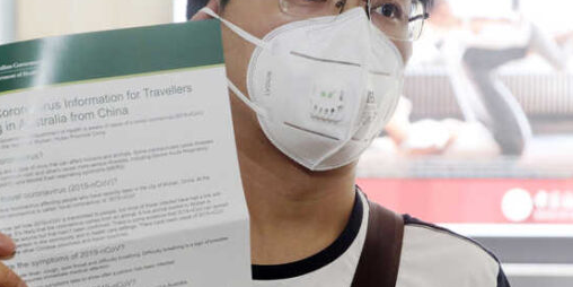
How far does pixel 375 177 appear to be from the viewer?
450cm

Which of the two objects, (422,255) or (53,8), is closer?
(422,255)

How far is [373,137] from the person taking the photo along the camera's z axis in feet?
3.75

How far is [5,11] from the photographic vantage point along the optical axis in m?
4.42

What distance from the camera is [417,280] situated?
1173mm

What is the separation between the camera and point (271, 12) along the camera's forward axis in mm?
1108

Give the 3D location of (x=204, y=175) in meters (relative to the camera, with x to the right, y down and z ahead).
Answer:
(-0.08, 0.03, 0.82)

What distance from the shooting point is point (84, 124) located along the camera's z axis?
31.5 inches

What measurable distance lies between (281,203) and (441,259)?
25 cm

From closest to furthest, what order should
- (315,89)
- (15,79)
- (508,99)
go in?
(15,79)
(315,89)
(508,99)

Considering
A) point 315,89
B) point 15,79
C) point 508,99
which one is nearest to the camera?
point 15,79

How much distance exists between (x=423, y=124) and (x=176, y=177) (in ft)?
12.1

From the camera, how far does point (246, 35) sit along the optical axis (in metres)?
1.11

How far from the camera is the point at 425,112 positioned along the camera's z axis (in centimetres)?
439

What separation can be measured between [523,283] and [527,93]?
3.46ft

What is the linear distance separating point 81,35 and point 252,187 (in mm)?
438

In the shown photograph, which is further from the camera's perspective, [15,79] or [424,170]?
[424,170]

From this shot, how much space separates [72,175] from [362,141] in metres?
0.45

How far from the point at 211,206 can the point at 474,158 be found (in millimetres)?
3728

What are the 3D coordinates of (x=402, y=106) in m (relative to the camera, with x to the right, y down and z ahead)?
(0.62, -0.20, 4.42)

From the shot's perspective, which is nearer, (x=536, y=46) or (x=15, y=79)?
(x=15, y=79)

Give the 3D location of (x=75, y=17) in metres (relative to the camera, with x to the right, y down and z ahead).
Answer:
(-1.17, -0.70, 4.54)

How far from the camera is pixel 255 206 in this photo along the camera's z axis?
118 centimetres
